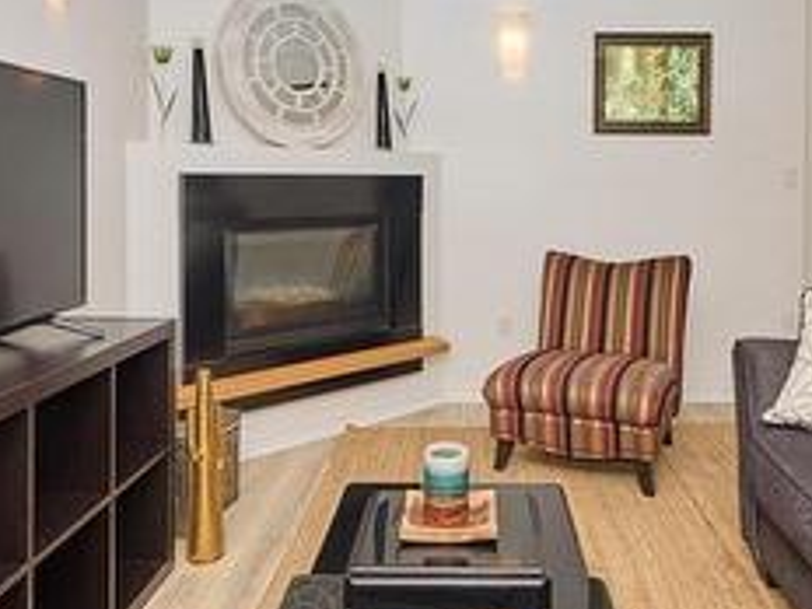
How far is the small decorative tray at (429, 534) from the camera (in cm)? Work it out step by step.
Opposite edges: (399, 519), (499, 516)
Actual span ≈ 22.0 cm
Span in pixels = √((499 − 399)² + (519 − 516)²) = 100 px
Focal length ≈ 800 px
Depth = focal length × actual span / span in pixels = 800 × 22.0 / 100 = 176.0 cm
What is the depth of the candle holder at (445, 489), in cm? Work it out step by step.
Opposite edges: (445, 440), (445, 527)
Actual span ≈ 19.3 cm
Span in pixels = 527 − 440 = 87 px
Depth = focal length × actual span / span in pixels = 800 × 19.3 / 87 = 177.5 cm
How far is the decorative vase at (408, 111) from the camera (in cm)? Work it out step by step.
Opposite edges: (405, 74), (405, 140)
Actual span ≈ 35.3 cm
Span in pixels = 140 − 74 = 66 px
Depth = focal length × actual span / span in pixels = 800 × 35.3 / 66 = 427.9 cm
